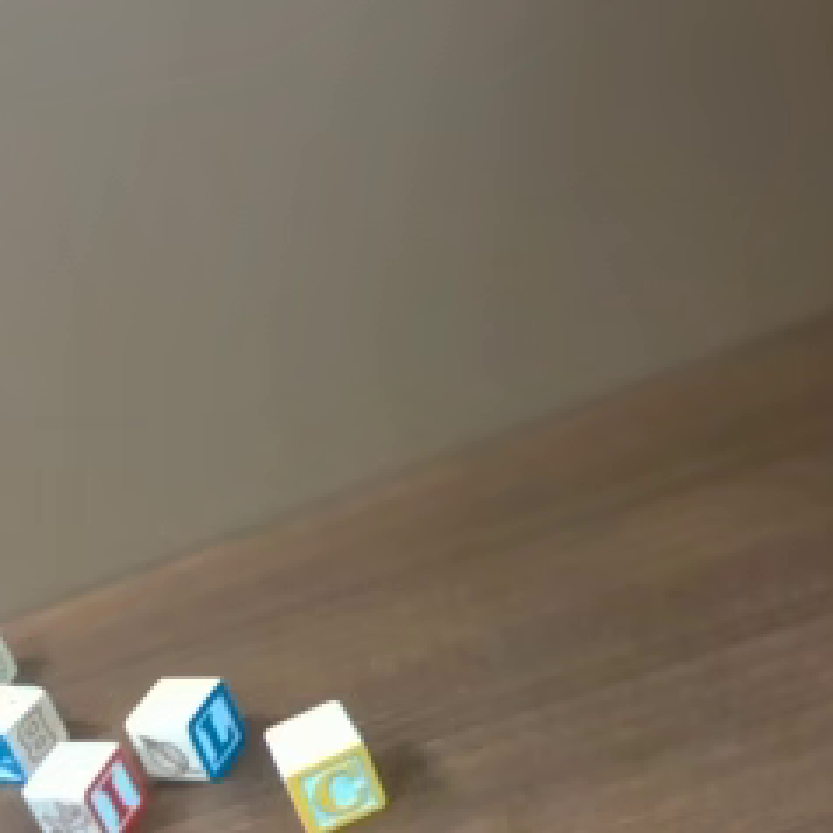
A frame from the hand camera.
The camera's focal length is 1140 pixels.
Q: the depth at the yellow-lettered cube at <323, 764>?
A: Approx. 38.2 centimetres
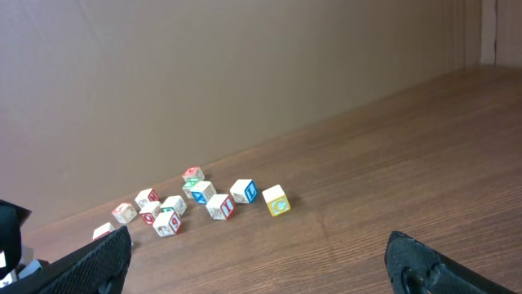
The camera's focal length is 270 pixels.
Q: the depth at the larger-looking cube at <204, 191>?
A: Approx. 48.2 centimetres
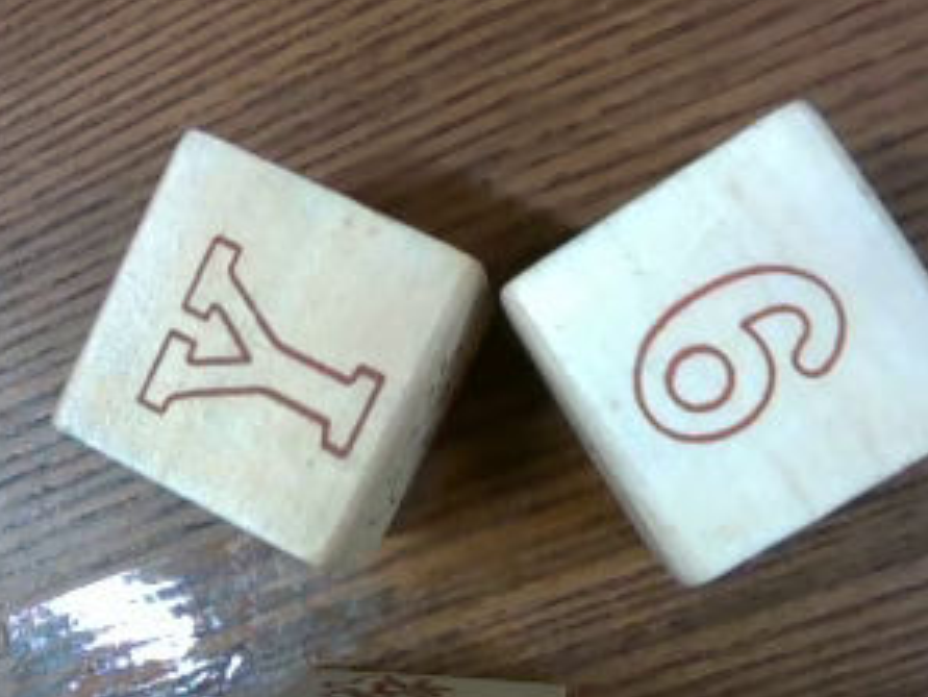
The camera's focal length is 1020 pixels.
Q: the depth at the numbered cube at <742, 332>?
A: Approx. 8.2 centimetres
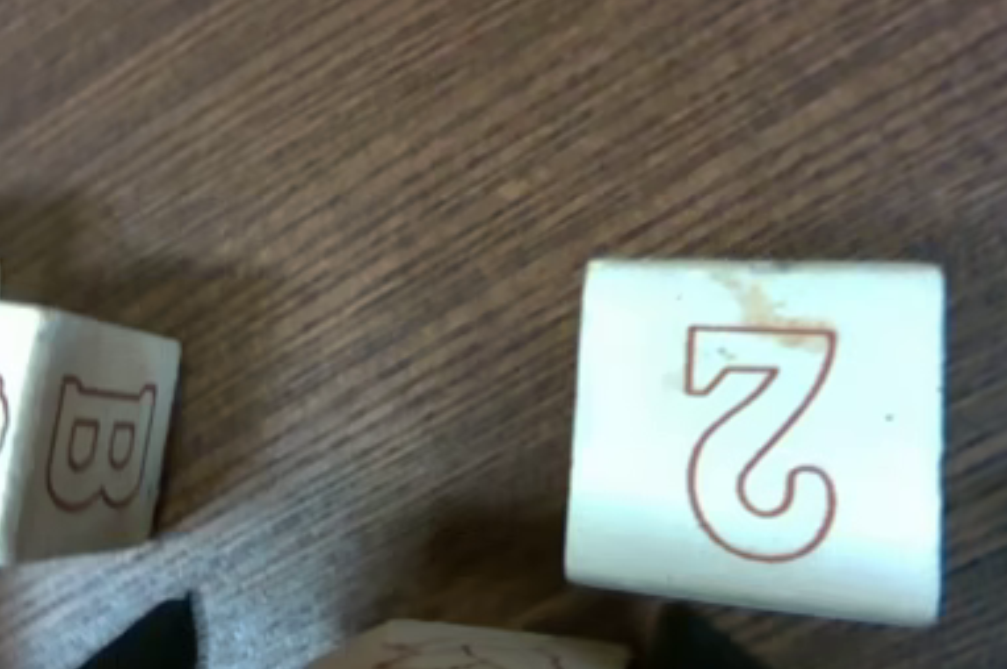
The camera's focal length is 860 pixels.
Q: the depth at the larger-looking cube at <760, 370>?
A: Approx. 7.6 centimetres
